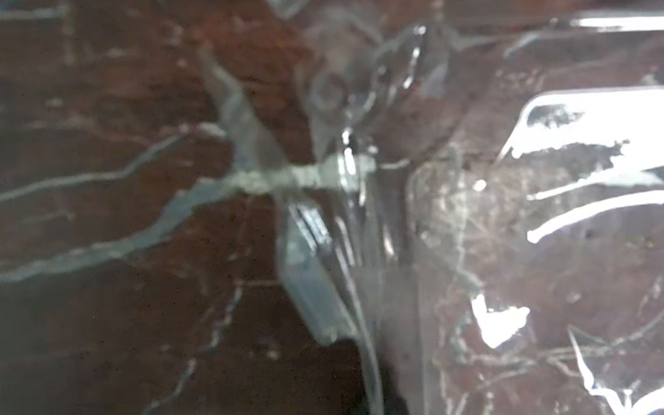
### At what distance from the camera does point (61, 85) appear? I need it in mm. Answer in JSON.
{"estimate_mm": 67}

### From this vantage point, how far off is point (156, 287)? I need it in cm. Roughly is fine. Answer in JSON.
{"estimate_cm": 8}

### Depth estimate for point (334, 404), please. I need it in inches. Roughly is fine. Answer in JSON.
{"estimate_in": 4}

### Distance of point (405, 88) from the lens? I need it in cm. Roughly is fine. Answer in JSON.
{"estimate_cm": 7}

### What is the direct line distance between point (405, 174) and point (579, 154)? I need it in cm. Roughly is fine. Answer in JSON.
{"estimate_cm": 3}

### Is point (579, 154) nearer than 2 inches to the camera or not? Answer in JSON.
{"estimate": false}

